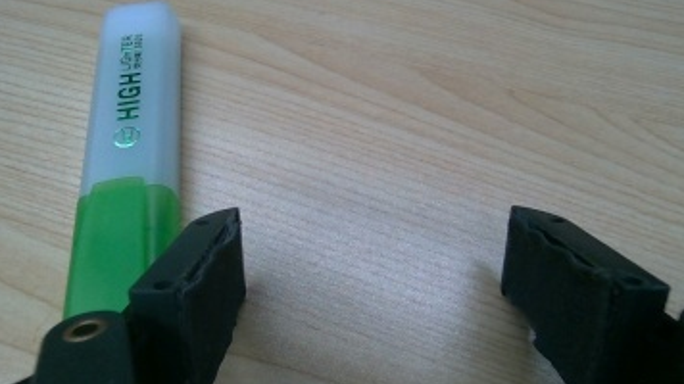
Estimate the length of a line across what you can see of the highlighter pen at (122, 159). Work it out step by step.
Real span ≈ 2.5 cm
Endpoints: (85, 155), (178, 167)
Apparent span = sqrt((178 - 85)^2 + (167 - 155)^2) = 94 px
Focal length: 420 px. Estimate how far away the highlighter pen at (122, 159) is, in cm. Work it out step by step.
Distance = focal length * real span / apparent span = 420 * 2.5 / 94 = 11.2 cm
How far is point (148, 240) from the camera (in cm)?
10.1
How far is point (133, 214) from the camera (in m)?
0.103
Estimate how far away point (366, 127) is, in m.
0.136
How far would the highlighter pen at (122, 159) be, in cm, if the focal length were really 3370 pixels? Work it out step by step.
Distance = focal length * real span / apparent span = 3370 * 2.5 / 94 = 89.6 cm
